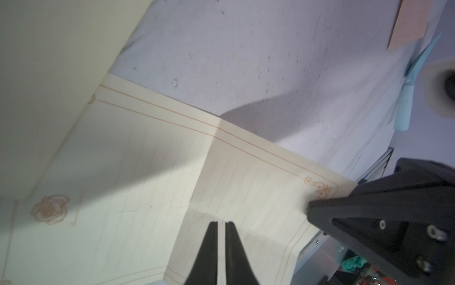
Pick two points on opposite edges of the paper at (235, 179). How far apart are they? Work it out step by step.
Real size: about 18.4 cm
Opposite edges: (42, 179), (347, 179)
Apparent size = 347 - 42 = 305 px
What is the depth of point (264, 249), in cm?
13.6
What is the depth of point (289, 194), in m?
0.127
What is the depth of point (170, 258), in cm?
14.2
